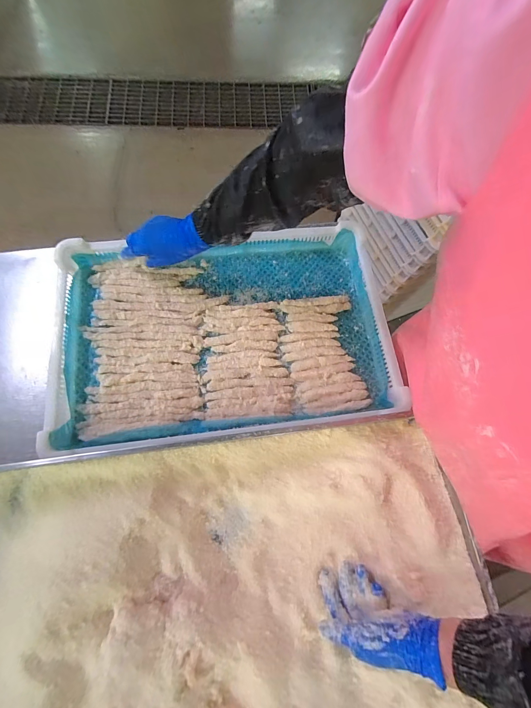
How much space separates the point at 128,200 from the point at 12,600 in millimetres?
1667

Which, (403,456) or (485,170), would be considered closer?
(485,170)

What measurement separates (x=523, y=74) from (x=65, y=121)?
2.351m

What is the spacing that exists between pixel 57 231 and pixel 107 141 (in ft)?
2.337

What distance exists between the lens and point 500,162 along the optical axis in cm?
19.3

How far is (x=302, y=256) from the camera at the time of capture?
0.628 meters

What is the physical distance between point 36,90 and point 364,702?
2819mm

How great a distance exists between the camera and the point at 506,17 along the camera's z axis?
15.3 cm

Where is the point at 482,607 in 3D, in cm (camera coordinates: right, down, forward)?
(29.2, 34.1, 40.5)

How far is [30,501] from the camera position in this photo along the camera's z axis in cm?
47.1

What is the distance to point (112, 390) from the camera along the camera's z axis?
515 mm

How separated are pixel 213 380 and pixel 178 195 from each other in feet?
4.825

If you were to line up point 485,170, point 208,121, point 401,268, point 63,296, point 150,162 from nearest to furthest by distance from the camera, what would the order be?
point 485,170
point 63,296
point 401,268
point 150,162
point 208,121

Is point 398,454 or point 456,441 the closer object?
point 456,441

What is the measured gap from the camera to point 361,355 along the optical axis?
22.43 inches

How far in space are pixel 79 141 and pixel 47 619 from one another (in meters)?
2.201

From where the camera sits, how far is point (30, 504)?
469mm

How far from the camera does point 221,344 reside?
1.806 ft

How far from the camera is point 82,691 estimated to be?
39.1 cm

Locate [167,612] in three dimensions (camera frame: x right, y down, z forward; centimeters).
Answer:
(-13.4, 35.5, 41.5)

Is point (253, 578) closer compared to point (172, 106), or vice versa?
point (253, 578)

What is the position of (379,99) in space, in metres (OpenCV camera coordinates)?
(0.082, -0.183, 0.216)

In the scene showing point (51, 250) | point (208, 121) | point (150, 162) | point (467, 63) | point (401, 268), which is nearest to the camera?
point (467, 63)
